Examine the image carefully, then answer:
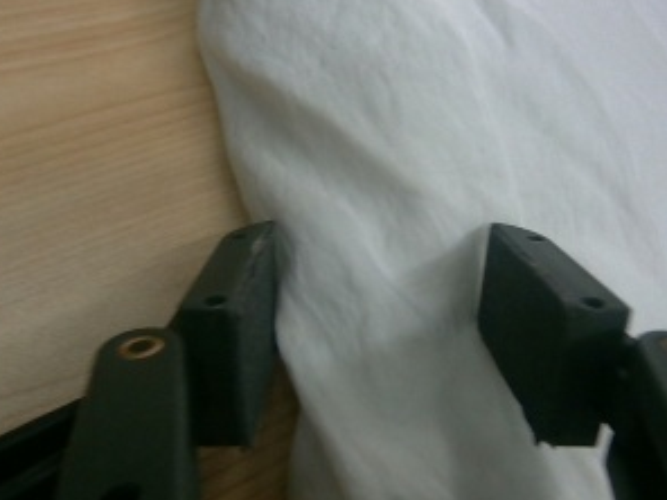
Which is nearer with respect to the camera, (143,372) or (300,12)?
(143,372)

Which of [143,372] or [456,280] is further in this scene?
[456,280]

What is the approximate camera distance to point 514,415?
89 mm

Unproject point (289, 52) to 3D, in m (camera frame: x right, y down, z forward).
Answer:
(-0.009, -0.043, 0.105)

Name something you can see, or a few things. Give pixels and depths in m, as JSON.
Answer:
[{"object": "fabric", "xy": [487, 122], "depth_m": 0.118}]

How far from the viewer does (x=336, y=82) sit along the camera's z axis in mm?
104

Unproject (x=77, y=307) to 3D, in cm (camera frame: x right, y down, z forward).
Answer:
(-5.2, 1.2, 9.9)

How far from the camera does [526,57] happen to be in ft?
0.474

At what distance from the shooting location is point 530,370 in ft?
0.258

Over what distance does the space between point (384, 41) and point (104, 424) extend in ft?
0.309

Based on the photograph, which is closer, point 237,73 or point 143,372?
point 143,372

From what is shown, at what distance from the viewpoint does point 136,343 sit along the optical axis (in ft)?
0.225

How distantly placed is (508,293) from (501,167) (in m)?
0.040

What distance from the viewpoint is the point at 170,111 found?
120 millimetres

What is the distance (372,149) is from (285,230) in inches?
0.97

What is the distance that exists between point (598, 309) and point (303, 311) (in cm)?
4.9

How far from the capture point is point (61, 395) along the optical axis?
0.304 ft

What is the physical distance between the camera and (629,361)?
0.223 ft
